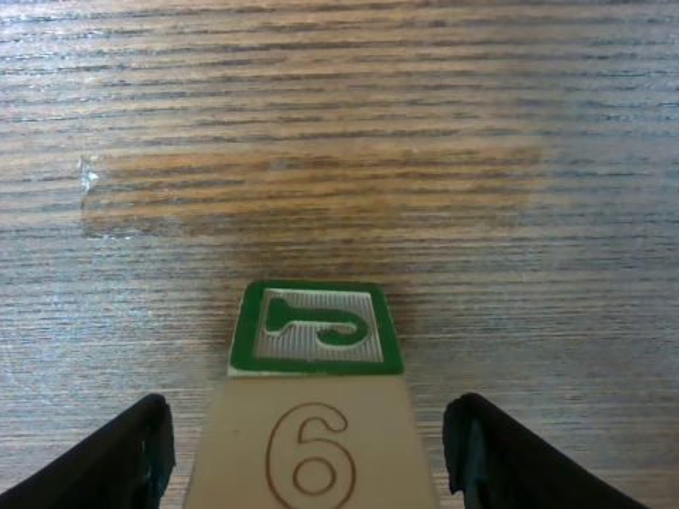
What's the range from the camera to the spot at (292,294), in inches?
3.8 inches or so.
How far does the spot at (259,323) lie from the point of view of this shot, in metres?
0.086 metres from the camera.
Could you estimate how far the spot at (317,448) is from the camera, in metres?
About 0.062 metres.
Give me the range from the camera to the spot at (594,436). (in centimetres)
12.7 centimetres from the camera.
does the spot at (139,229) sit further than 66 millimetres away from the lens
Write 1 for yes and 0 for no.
1
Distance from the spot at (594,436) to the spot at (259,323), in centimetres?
That's roughly 10.0 centimetres.
